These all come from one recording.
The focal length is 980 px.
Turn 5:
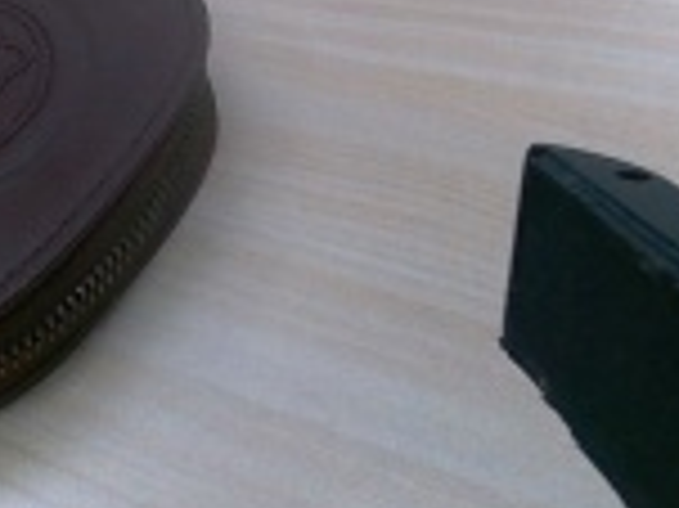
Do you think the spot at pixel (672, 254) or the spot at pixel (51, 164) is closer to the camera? the spot at pixel (672, 254)
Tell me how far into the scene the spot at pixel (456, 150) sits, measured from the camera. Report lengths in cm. 20 centimetres
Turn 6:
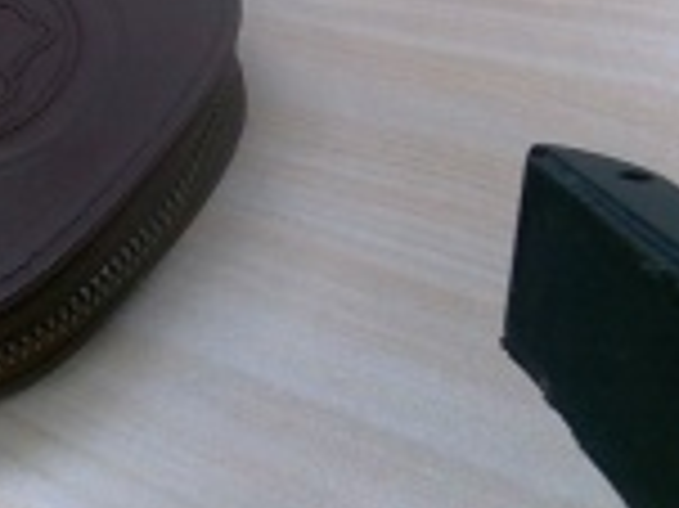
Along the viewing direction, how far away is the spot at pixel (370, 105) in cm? 20 centimetres
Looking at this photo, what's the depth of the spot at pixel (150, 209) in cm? 16 centimetres
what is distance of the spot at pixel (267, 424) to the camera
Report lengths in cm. 16 centimetres
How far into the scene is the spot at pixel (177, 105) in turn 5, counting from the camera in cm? 17 centimetres
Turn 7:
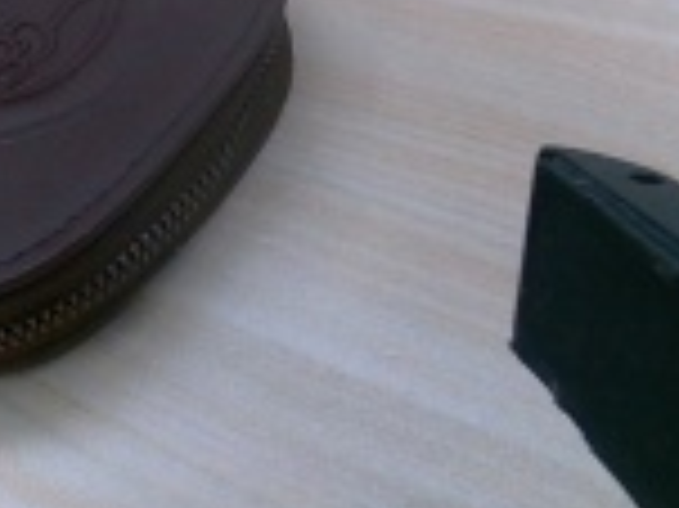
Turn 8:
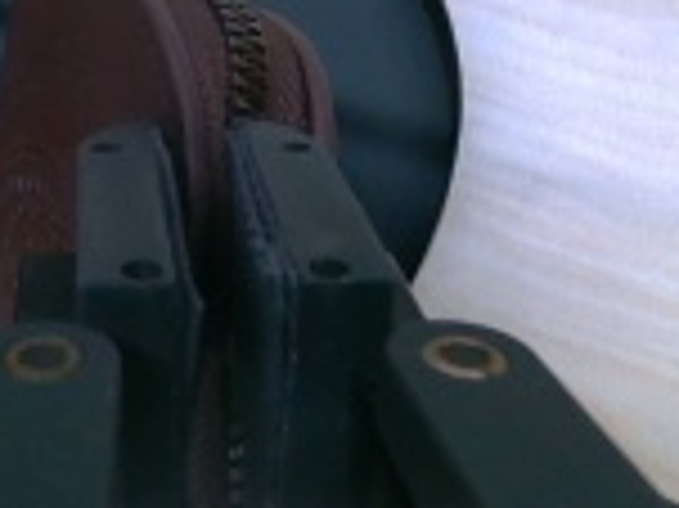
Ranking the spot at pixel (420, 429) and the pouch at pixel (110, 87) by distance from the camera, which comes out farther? the pouch at pixel (110, 87)
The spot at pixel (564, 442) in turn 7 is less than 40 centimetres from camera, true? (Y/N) Y
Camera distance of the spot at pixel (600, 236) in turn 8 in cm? 23 centimetres
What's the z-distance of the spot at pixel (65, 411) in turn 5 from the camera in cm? 17 centimetres
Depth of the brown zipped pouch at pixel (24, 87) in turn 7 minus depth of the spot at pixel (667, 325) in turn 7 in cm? 7 centimetres
